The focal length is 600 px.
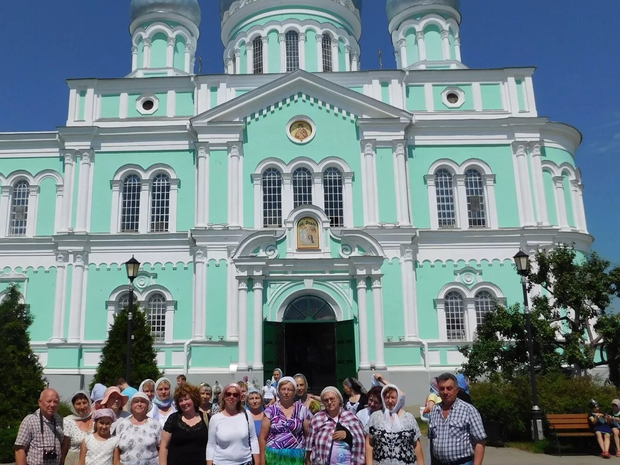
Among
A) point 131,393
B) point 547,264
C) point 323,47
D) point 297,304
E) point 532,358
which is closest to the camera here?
point 131,393

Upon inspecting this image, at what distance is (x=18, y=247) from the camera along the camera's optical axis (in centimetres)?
2362

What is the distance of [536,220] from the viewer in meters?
24.5

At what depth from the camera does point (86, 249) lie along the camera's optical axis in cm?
2312

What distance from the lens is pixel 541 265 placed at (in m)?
17.6

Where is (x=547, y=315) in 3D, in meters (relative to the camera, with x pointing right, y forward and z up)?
(6.50, 17.05, -2.29)

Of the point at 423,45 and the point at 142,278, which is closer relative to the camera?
the point at 142,278

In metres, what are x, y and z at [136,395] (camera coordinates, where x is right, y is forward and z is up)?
(-1.84, 6.17, -1.72)

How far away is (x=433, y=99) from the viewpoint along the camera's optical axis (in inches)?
1027

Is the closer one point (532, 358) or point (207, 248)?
point (532, 358)

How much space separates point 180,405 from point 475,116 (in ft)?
72.4

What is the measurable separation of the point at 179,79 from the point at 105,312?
1044 cm

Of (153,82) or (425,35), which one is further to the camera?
(425,35)

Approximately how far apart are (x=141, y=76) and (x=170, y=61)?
5.58 ft

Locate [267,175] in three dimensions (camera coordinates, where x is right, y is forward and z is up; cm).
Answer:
(-172, 2384, 228)

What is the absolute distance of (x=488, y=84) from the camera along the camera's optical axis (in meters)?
26.4

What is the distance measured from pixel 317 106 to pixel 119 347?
1263 centimetres

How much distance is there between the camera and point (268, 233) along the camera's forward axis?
21759 millimetres

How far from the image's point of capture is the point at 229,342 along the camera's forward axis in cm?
2147

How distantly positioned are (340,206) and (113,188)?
937 cm

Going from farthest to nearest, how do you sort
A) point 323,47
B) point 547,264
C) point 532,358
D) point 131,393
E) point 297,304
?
1. point 323,47
2. point 297,304
3. point 547,264
4. point 532,358
5. point 131,393

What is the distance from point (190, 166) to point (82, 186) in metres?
4.49

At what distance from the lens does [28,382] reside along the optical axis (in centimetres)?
1378
